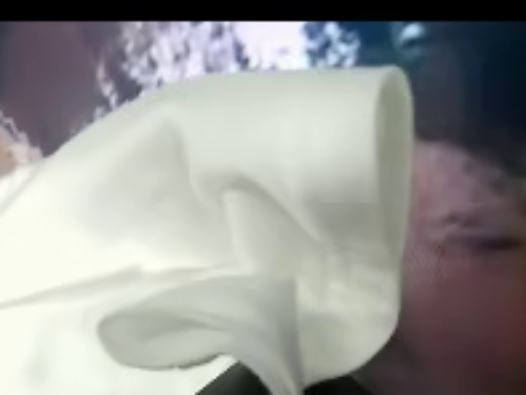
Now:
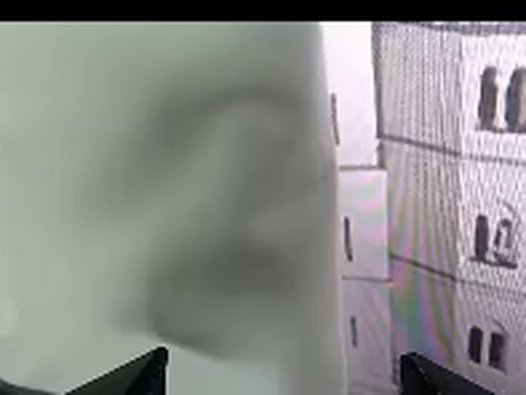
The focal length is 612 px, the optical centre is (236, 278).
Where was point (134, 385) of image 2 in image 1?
on the gripper
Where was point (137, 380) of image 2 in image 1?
on the gripper
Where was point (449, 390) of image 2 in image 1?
on the gripper
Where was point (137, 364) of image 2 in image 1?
on the gripper
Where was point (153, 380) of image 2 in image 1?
on the gripper
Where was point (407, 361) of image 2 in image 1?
on the gripper
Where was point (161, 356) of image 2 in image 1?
on the gripper
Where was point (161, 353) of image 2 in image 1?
on the gripper
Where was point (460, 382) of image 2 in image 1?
on the gripper
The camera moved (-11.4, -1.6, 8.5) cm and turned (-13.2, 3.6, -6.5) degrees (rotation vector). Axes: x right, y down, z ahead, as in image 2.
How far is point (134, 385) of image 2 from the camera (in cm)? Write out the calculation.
In image 1: it moves with the camera, so can't triangulate
Depth by eye ≈ 13.9 cm
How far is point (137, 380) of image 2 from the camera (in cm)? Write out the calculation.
In image 1: it moves with the camera, so can't triangulate
Depth by eye ≈ 14.1 cm
